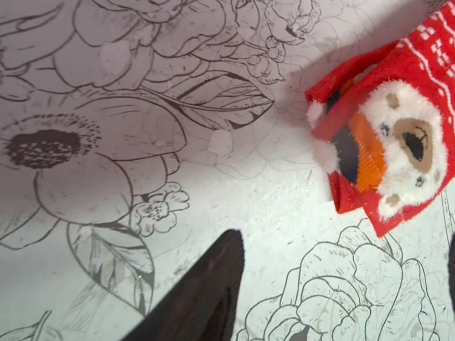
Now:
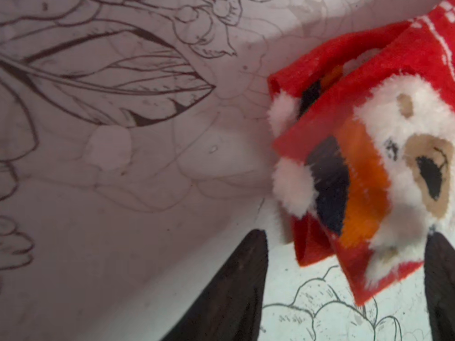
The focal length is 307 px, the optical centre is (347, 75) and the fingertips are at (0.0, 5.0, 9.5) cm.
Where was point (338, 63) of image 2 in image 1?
[349, 77]
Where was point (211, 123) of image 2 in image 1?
[274, 123]
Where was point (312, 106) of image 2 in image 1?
[333, 107]
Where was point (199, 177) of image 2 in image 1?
[270, 157]
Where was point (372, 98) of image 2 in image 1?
[370, 98]
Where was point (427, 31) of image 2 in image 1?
[407, 48]
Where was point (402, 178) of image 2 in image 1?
[392, 147]
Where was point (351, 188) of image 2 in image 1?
[361, 155]
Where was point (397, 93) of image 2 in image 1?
[386, 93]
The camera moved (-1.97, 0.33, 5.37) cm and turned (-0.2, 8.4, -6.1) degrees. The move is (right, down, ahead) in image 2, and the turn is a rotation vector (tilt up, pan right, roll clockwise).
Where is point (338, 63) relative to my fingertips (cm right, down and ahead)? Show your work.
Same point in image 1: (349, 77)
Lens distortion: small
Corrected for the turn = (349, 77) rotated by (0.2, -8.4, 6.1) degrees = (304, 74)
Disparity in x = 304 - 338 = -34 px
Pixels from centre = 304 - 347 = -43 px
Depth = (focal length · move right - pixels from centre · move ahead) / disparity = (307 · (-1.97) - (-43) · 5.37) / (-34) = (-604.79 - (-230.91)) / (-34) = -373.88 / (-34) = 11.0 cm
Right of the camera = (x - centre x) · depth / focal length = (338 - 347) · 11.0 / 307 = -0.3 cm
Down from the camera = (y - centre y) · depth / focal length = (63 - 75) · 11.0 / 307 = -0.4 cm
Offset = (right, down, depth) - fingertips = (-0.3, -0.4, 11.0) - (0.0, 5.0, 9.5) = (-0.3, -5.4, 1.5) cm
Between the fingers? no
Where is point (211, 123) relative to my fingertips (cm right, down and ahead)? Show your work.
Same point in image 1: (274, 123)
Lens distortion: small
Corrected for the turn = (274, 123) rotated by (0.2, -8.4, 6.1) degrees = (220, 113)
Disparity in y = 113 - 123 = -10 px
Pixels from centre = 113 - 75 = 38 px
Depth = (focal length · move down - pixels from centre · move ahead) / disparity = (307 · 0.33 - 38 · 5.37) / (-10) = (101.31 - 204.06) / (-10) = -102.75 / (-10) = 10.3 cm
Right of the camera = (x - centre x) · depth / focal length = (211 - 347) · 10.3 / 307 = -4.6 cm
Down from the camera = (y - centre y) · depth / focal length = (123 - 75) · 10.3 / 307 = 1.6 cm
Offset = (right, down, depth) - fingertips = (-4.6, 1.6, 10.3) - (0.0, 5.0, 9.5) = (-4.6, -3.4, 0.8) cm
Between the fingers? no
